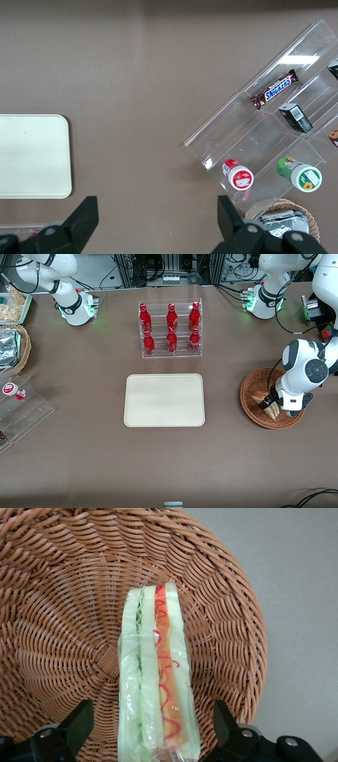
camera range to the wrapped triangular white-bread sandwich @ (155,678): 138 mm
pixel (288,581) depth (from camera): 217 mm
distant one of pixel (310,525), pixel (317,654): pixel (317,654)
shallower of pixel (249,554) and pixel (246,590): pixel (246,590)
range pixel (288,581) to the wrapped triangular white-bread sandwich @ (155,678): 179 mm
